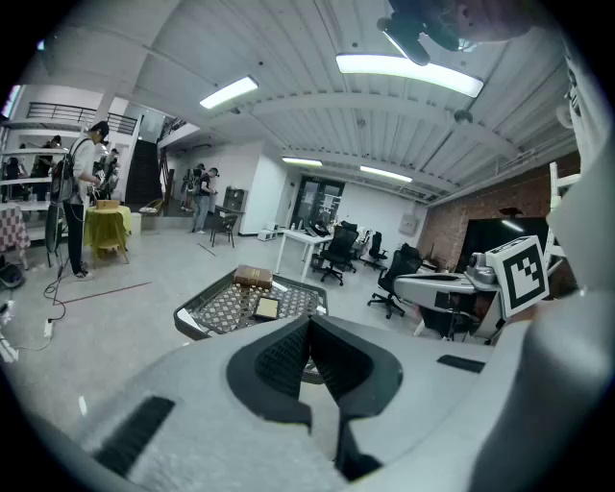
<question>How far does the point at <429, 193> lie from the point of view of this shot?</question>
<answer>The point at <429, 193> sits about 325 cm away.</answer>
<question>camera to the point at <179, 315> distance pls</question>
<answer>It's 40 cm away.</answer>
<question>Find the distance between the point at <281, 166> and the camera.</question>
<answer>That's 455 cm.</answer>
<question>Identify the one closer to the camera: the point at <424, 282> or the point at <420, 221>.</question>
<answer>The point at <424, 282> is closer.</answer>
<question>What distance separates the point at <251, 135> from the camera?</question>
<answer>About 332 cm.</answer>
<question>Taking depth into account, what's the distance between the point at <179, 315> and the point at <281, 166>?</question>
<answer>Estimated: 509 cm.</answer>
